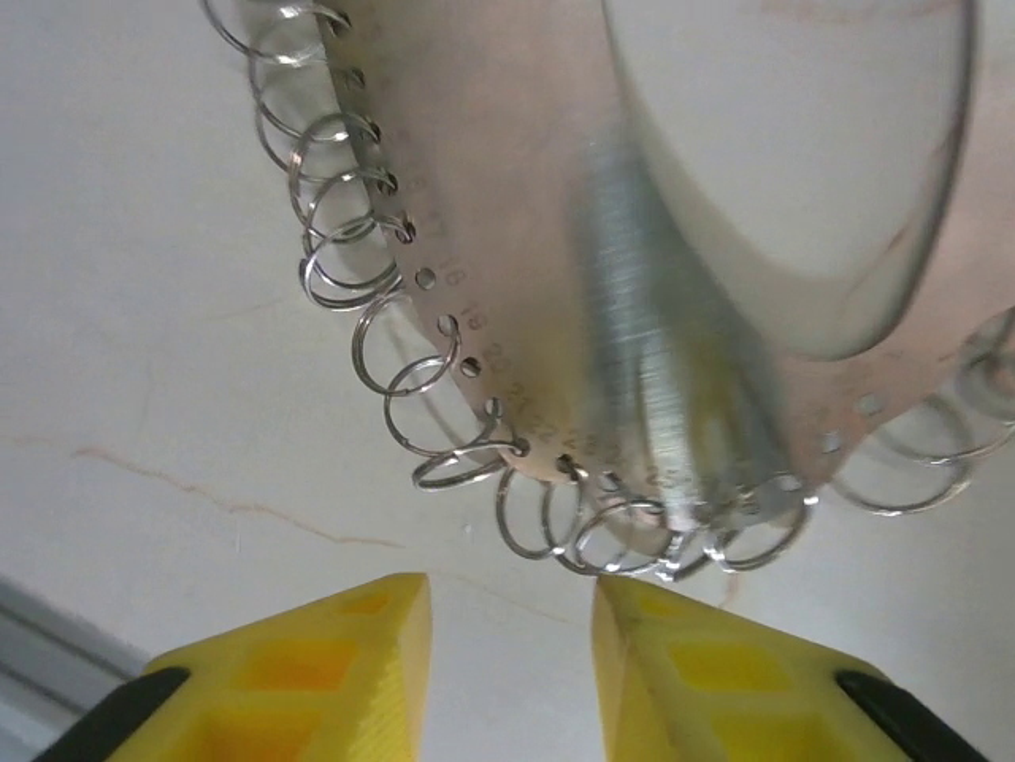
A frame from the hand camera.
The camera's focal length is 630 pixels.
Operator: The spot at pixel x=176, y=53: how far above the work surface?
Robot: It's 0.0 centimetres up.
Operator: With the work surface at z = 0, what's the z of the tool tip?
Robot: I'd estimate 4.4 centimetres.
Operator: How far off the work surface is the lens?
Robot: The camera is at 11.9 centimetres.
